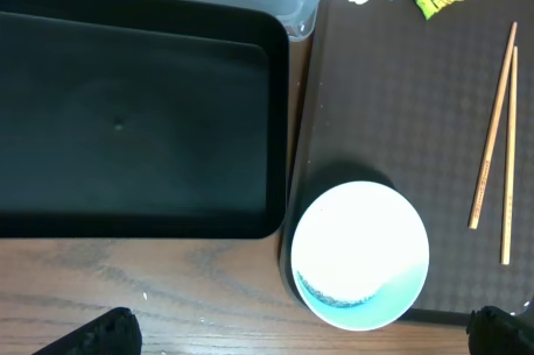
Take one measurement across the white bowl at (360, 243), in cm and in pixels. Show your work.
True span ≈ 12.3 cm
Opposite edges: (359, 182), (359, 329)
Span in the image = 329 - 182 = 147 px
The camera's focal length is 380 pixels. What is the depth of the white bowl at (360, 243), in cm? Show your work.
Distance from the camera = focal length · true span / span in the image = 380 · 12.3 / 147 = 31.8 cm
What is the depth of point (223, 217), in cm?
32.4
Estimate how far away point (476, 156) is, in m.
0.395
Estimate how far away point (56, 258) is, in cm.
29.0
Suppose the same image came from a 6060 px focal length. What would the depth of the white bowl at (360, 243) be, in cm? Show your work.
Distance from the camera = focal length · true span / span in the image = 6060 · 12.3 / 147 = 507.1 cm
